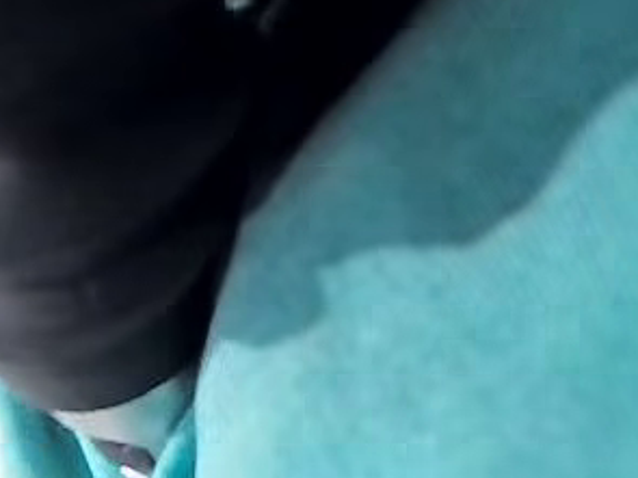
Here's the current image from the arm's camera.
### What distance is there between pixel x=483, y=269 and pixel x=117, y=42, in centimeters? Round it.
5 centimeters

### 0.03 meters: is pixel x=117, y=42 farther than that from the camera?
yep

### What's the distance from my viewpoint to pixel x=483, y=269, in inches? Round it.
3 inches

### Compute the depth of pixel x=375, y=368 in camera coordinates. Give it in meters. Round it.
0.08 meters

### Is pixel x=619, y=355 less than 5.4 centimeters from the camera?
nope

